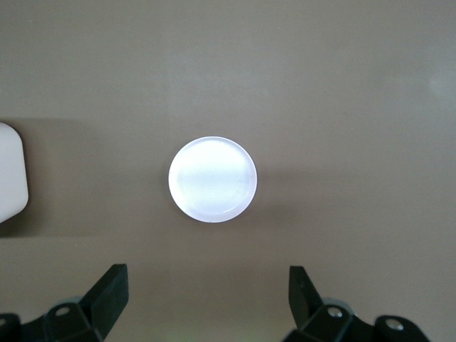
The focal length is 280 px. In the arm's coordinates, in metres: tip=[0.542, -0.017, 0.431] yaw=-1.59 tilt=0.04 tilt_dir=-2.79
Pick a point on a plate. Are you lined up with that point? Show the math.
Plate: at (212, 171)
Where the gripper would land: (220, 170)
Error right in the picture ≈ -0.016 m
Error up in the picture ≈ -0.002 m
Picture right, in the arm's axes = (cos(yaw), sin(yaw)) = (cos(-1.59), sin(-1.59)) = (-0.019, -1.000)
Picture up, in the arm's axes = (-sin(yaw), cos(yaw)) = (1.000, -0.019)
Move = error right * picture right + error up * picture up = -0.016 * (-0.019, -1.000) + (-0.002) * (1.000, -0.019) = (-0.002, 0.016) m
Target = tip + move = (0.542, -0.017) + (-0.002, 0.016) = (0.540, -0.001) m
Distance to move = sqrt((-0.002)^2 + 0.016^2) = 0.016 m
Lined up (within 0.02 m)? 0.016 < 0.02, so yes
